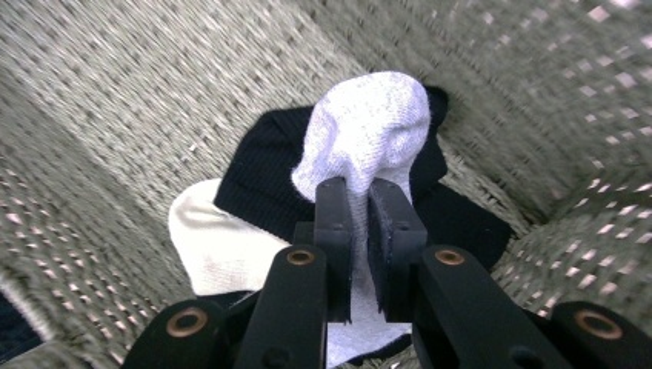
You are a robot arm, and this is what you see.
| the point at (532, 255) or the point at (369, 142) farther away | the point at (532, 255) |
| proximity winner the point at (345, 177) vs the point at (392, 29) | the point at (345, 177) |
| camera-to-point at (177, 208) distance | 20cm |
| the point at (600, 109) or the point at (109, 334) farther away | the point at (109, 334) |
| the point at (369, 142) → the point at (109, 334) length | 18cm |
